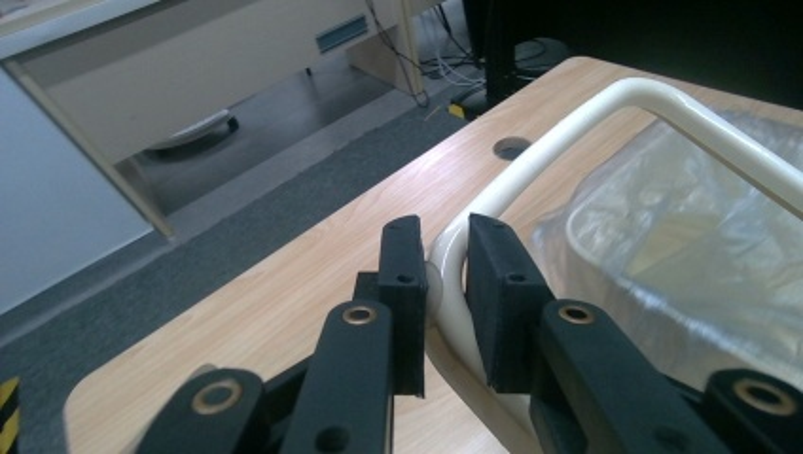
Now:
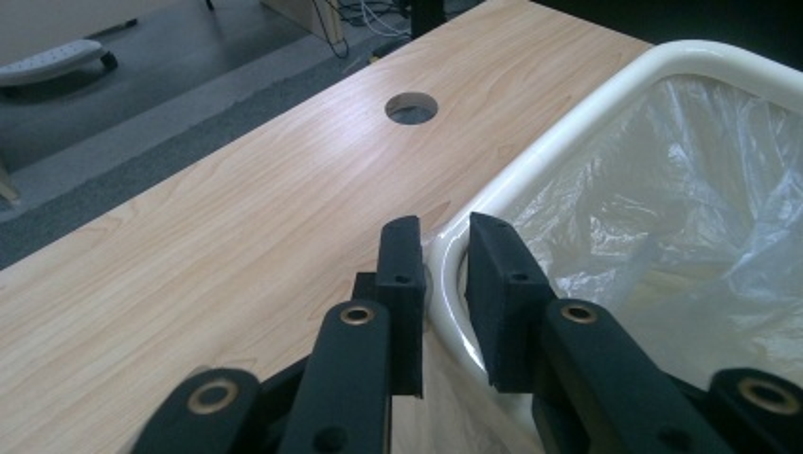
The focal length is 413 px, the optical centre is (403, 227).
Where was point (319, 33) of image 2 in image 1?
[402, 87]
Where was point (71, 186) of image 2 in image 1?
[209, 225]
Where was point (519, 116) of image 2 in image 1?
[596, 150]
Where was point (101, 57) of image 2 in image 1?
[227, 121]
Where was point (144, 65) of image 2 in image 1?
[259, 124]
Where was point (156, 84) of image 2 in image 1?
[269, 139]
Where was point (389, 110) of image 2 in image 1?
[495, 151]
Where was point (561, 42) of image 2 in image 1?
hidden
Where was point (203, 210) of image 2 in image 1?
[376, 224]
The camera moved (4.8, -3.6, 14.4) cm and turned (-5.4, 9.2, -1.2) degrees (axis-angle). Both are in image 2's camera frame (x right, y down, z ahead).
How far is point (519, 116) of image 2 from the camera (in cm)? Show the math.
Match in image 1: (596, 150)
Lens distortion: small
Without the rotation = (596, 150) rotated by (5.4, -9.2, 1.2) degrees = (525, 118)
Parallax in x = 525 - 519 = 6 px, too small to triangulate
Depth by eye ~ 37.0 cm
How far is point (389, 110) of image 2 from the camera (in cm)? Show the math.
Match in image 1: (495, 151)
Lens distortion: small
Without the rotation = (495, 151) rotated by (5.4, -9.2, 1.2) degrees = (430, 113)
Parallax in x = 430 - 389 = 41 px
Pixels from centre = 430 - 403 = 27 px
Depth = (focal length * move right - pixels from centre * move ahead) / parallax = (413 * 4.8 - 27 * 14.4) / 41 = (1982.4 - 388.8) / 41 = 1593.6 / 41 = 38.9 cm
